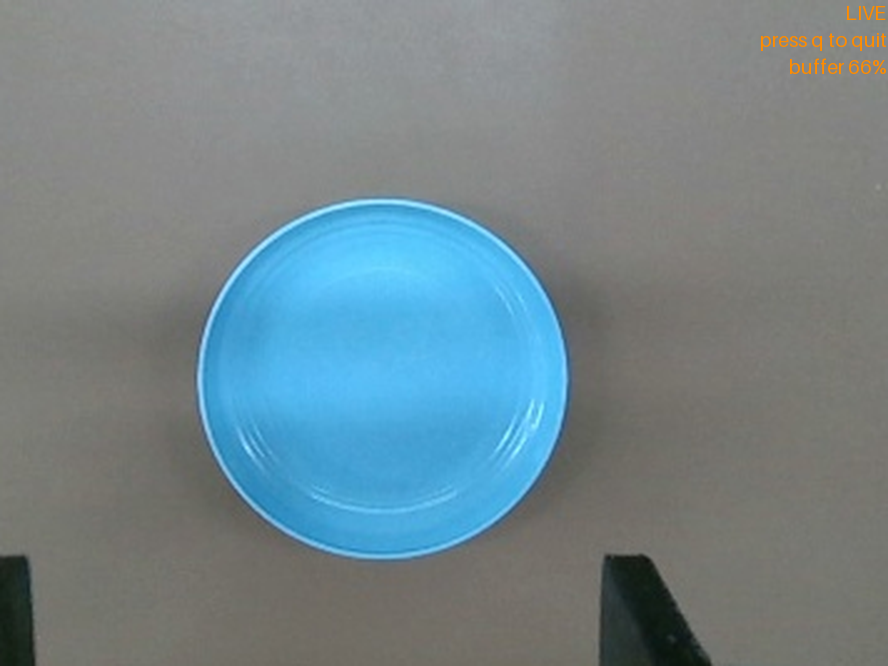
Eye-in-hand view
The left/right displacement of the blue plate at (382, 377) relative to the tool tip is 1.2 cm to the right.
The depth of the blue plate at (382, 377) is 53.5 cm.
